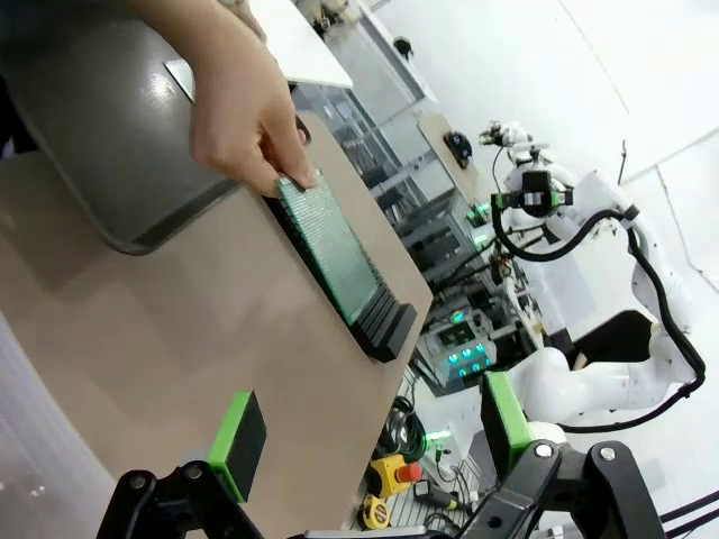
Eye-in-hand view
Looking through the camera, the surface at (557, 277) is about 236.5 cm away.
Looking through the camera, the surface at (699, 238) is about 331.7 cm away.
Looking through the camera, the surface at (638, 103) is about 305.5 cm away.
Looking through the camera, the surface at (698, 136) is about 291.8 cm away.
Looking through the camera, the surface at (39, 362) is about 27.2 cm away.
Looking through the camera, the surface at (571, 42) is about 304.8 cm away.
